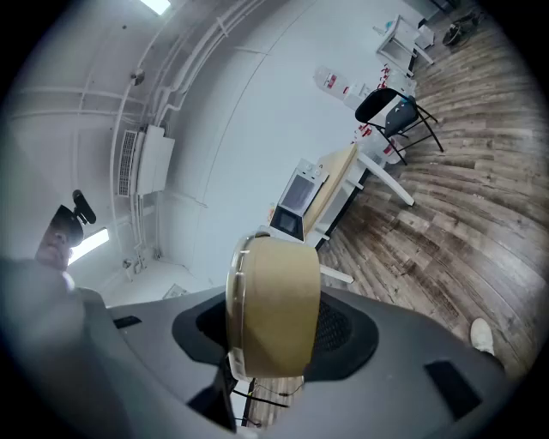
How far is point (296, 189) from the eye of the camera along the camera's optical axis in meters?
1.01

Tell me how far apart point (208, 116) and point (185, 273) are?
341.7 centimetres

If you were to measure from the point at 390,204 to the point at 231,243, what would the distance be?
239.1cm

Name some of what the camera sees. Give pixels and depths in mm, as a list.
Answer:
- container (273, 313): 74 mm

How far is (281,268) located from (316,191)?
99.3 cm

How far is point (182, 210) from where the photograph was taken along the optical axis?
2.20 m

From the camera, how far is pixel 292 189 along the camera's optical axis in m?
1.01

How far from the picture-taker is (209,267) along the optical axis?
8.561 feet

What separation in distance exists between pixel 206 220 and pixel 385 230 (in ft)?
8.51

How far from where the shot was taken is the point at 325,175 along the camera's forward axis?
887 mm

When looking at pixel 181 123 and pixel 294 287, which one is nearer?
pixel 294 287

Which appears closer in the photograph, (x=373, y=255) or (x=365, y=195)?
(x=373, y=255)

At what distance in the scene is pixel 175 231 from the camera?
2422 millimetres

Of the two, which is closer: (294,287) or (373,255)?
(294,287)

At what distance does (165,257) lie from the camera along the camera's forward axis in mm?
2769

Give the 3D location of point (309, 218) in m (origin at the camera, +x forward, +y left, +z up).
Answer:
(0.939, -0.254, 0.014)

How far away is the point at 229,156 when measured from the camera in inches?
69.31

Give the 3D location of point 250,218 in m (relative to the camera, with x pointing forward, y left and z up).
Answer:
(2.054, 0.399, 0.031)
